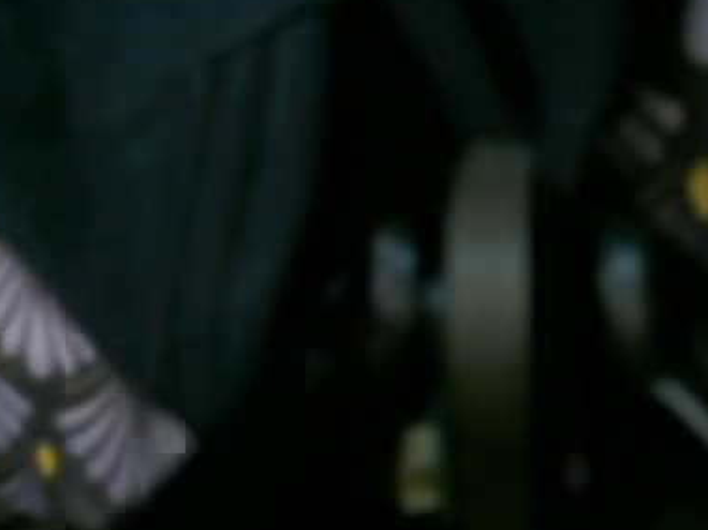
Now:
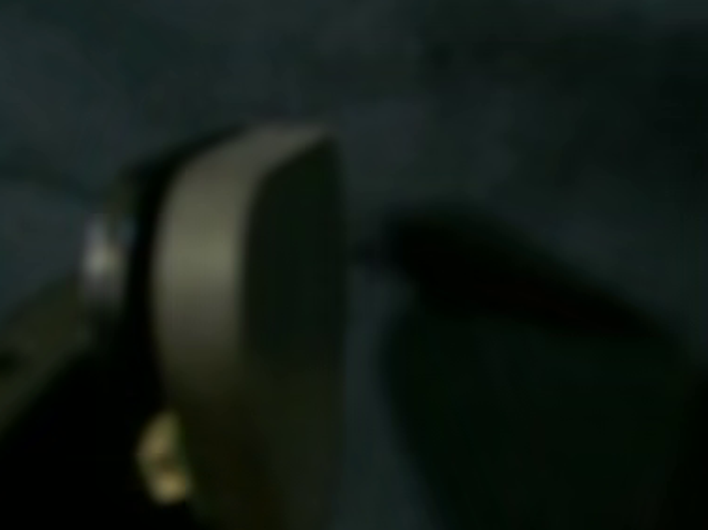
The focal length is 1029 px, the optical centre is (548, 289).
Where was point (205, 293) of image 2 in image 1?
moved
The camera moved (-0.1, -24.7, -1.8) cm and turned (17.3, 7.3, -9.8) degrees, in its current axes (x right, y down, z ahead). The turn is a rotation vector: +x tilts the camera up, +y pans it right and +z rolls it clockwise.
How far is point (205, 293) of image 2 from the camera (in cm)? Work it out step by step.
In image 1: it moved, so can't triangulate
Depth ~ 8.1 cm
